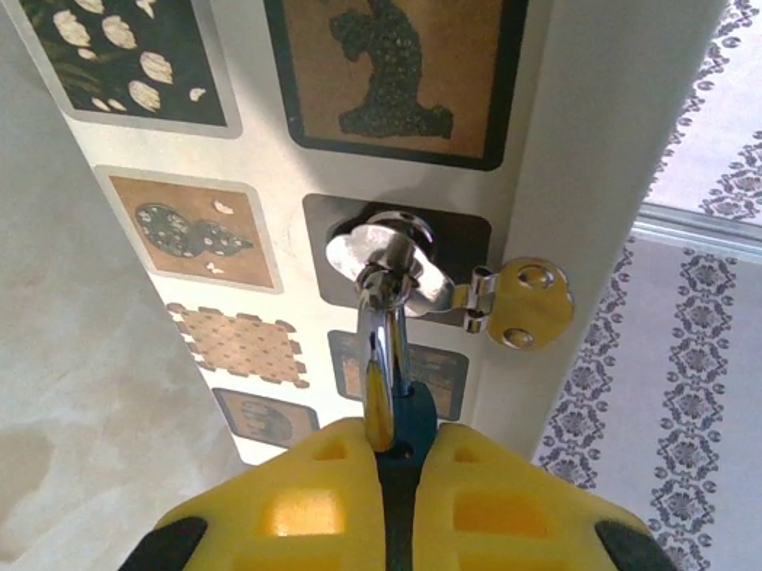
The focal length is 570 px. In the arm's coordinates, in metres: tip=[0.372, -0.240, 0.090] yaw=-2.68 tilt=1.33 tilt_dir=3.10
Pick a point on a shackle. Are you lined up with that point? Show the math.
Shackle: at (378, 347)
Where the gripper would land if lowered straight down: (16, 345)
Gap right in the image ≈ 0.009 m
Gap up in the image ≈ 0.021 m
Image right, in the arm's axes = (cos(yaw), sin(yaw)) = (cos(-2.68), sin(-2.68)) = (-0.895, -0.445)
Image up, in the arm's axes = (-sin(yaw), cos(yaw)) = (0.445, -0.895)
Move = gap right · image right + gap up · image up = 0.009 · (-0.895, -0.445) + 0.021 · (0.445, -0.895) = (0.001, -0.023) m
Goal = tip + move = (0.372, -0.240) + (0.001, -0.023) = (0.373, -0.263) m
Length of the move = √(0.001² + (-0.023)²) = 0.023 m
Lined up (within 0.02 m)? 0.023 ≥ 0.02, so no
